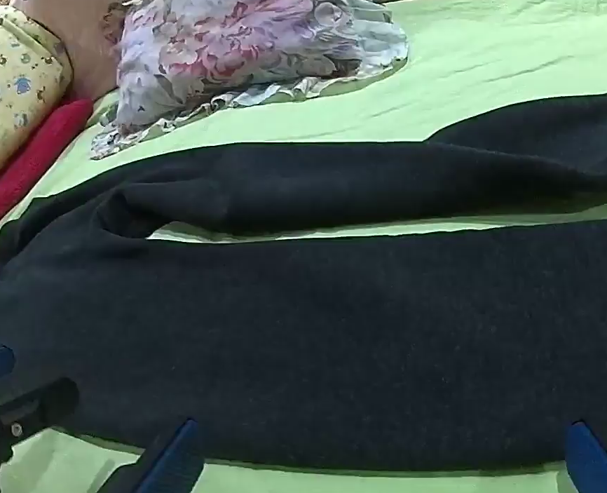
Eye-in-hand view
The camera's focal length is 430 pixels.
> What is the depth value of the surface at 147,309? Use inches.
9.3 inches
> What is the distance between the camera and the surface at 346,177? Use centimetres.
25.3 centimetres
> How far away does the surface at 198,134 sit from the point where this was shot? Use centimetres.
47.5 centimetres
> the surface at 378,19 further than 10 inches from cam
Yes
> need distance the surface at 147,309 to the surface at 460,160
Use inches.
7.4 inches
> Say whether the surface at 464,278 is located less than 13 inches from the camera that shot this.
Yes
